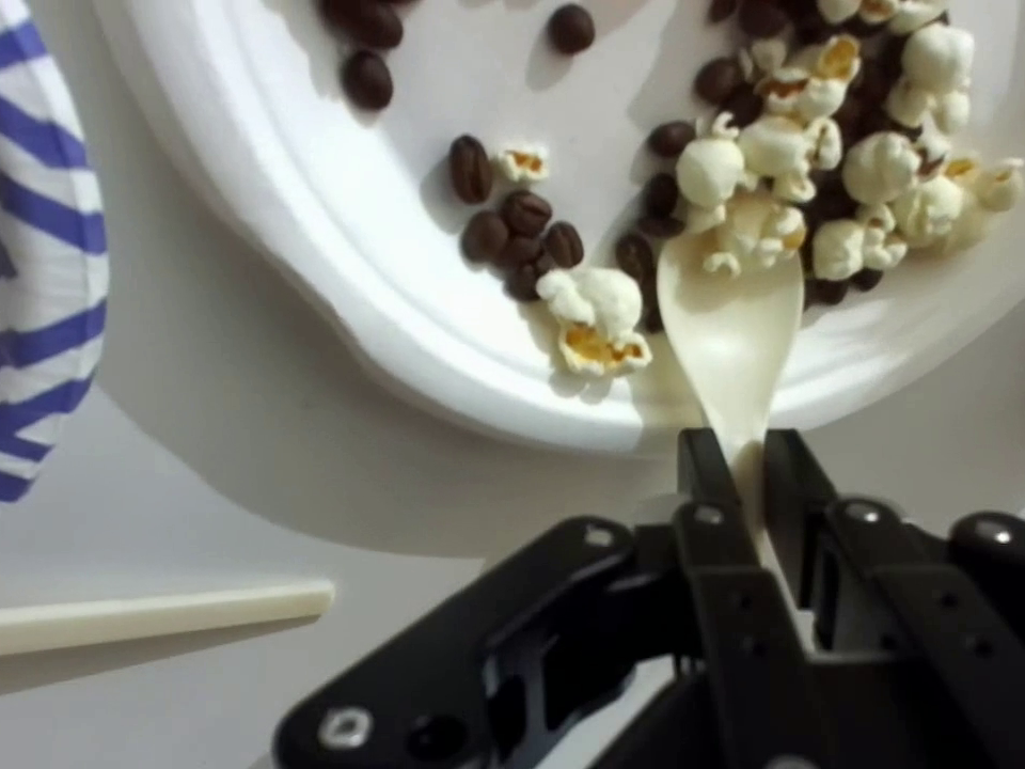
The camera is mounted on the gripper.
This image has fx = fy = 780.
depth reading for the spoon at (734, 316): 18 centimetres
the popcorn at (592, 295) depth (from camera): 17 centimetres
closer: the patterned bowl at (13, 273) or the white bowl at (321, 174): The patterned bowl
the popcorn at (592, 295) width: 2 centimetres
